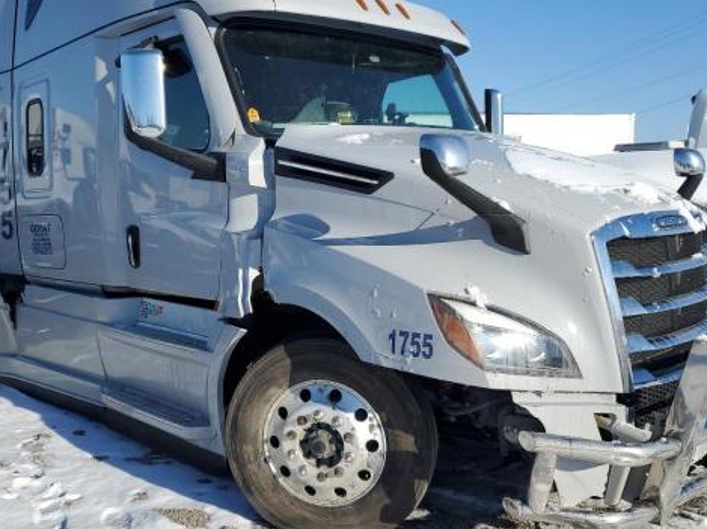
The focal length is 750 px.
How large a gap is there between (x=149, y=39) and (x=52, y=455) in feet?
8.56

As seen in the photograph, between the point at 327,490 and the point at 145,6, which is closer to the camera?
the point at 327,490

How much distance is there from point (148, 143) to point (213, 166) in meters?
0.62

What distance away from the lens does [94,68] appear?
4866 millimetres

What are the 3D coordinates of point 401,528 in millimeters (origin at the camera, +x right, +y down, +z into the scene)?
(234, 1292, 3732)

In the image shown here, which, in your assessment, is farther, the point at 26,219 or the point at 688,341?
the point at 26,219

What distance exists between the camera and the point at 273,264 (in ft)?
12.1

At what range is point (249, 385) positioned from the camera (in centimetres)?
363

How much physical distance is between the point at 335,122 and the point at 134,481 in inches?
91.2

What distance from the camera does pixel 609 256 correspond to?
10.3 feet

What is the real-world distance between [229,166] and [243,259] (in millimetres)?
506

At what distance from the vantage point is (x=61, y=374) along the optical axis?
5322mm

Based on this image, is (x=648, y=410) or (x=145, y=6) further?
(x=145, y=6)

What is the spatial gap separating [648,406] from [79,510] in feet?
9.15

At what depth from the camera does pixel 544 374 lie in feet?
9.93

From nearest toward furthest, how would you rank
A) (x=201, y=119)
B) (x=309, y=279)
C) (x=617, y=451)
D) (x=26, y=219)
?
(x=617, y=451) < (x=309, y=279) < (x=201, y=119) < (x=26, y=219)

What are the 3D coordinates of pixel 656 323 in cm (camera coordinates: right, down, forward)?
(133, 26, 341)

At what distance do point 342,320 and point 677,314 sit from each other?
5.08 ft

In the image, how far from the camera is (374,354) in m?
3.21

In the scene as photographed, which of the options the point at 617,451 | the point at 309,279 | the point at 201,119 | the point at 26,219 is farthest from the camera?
the point at 26,219

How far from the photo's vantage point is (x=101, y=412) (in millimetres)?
5030

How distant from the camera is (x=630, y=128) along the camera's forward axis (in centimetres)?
2573

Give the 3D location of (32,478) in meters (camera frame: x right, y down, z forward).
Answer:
(-1.84, 1.22, 4.21)
